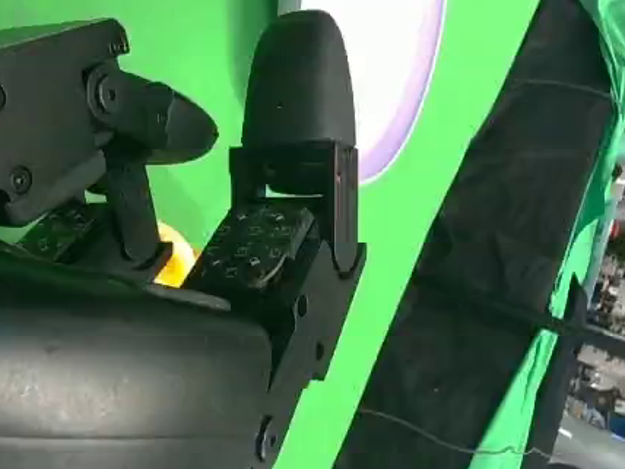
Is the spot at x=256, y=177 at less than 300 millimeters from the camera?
yep

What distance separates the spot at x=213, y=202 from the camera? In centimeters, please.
26.3 centimeters

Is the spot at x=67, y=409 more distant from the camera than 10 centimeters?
nope

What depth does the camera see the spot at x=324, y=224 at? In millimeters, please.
114 millimeters

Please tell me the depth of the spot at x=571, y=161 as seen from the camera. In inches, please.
43.3 inches

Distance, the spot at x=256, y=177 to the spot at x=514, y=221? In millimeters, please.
996 millimeters

